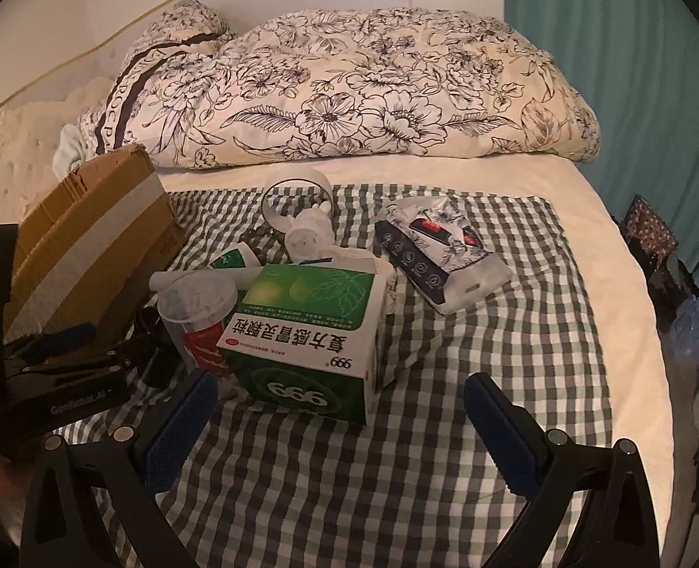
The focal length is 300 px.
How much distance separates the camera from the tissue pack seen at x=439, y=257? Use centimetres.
approximately 24.2 centimetres
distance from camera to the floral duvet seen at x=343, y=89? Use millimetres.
approximately 401 millimetres
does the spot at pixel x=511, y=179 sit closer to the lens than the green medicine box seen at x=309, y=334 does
no
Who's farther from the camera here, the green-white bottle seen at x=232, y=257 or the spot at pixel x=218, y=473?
the green-white bottle seen at x=232, y=257
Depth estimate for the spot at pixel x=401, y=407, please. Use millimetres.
approximately 198 millimetres
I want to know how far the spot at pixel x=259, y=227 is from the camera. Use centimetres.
approximately 35.1 centimetres
